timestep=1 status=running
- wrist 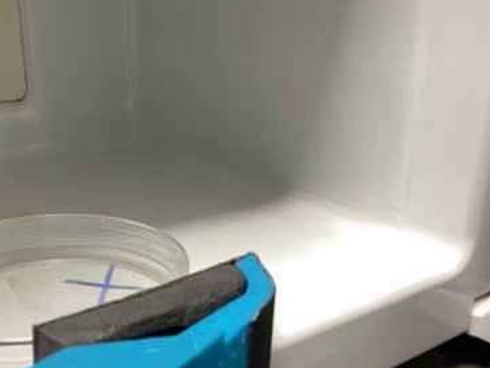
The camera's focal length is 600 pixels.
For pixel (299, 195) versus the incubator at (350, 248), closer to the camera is the incubator at (350, 248).
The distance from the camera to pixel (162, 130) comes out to 16.7 inches.
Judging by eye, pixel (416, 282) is 9.4 inches from the camera.
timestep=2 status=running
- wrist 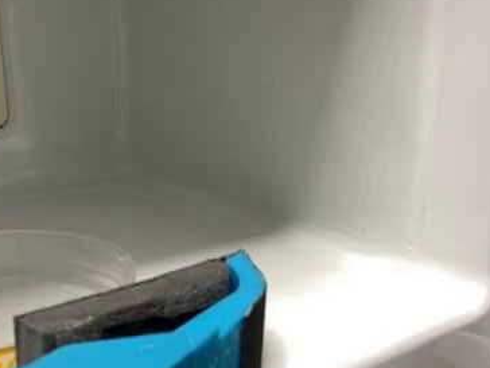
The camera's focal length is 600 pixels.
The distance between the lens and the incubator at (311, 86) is 10.8 inches.
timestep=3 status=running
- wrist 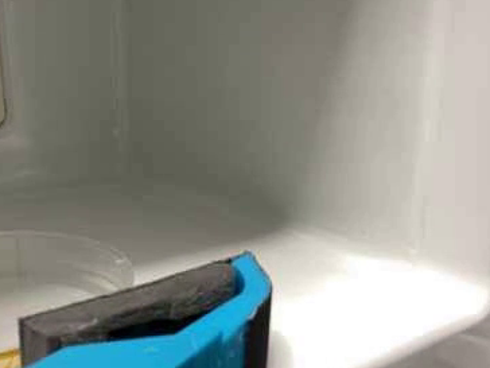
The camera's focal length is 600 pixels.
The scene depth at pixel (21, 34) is 14.2 inches.
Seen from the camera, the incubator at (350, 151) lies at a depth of 10.2 inches.
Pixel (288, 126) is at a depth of 11.3 inches.
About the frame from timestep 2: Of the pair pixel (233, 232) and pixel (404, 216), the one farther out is pixel (233, 232).
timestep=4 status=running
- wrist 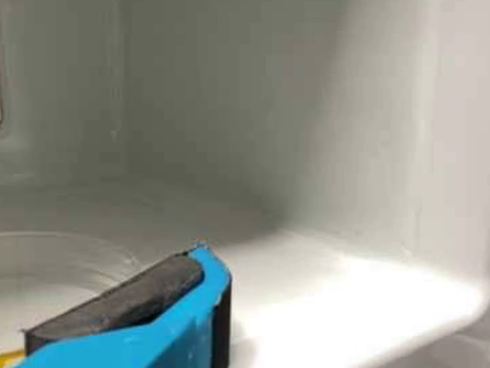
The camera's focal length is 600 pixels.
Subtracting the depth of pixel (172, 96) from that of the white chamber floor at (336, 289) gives -5.2 inches.
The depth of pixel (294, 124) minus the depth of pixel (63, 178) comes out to -4.5 inches.
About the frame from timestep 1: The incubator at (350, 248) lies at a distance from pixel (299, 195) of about 2.5 inches.
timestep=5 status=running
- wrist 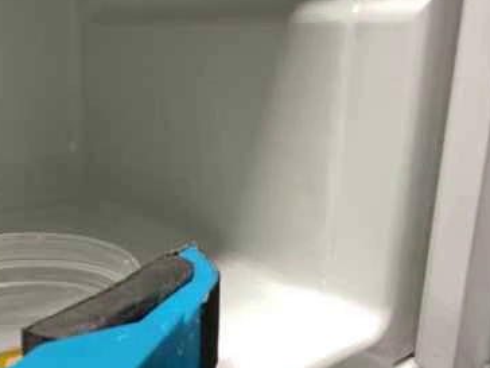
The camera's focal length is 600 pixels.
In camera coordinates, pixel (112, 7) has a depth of 15.1 inches.
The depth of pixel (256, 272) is 12.1 inches.
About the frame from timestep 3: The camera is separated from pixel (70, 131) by 15.4 inches.
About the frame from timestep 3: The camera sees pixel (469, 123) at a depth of 8.5 inches.
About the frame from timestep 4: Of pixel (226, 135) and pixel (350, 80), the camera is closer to pixel (350, 80).
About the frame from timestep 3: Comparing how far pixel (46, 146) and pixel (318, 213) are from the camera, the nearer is pixel (318, 213).
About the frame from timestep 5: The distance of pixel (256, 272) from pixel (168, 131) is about 4.1 inches.
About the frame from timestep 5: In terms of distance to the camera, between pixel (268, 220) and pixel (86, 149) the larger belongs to pixel (86, 149).
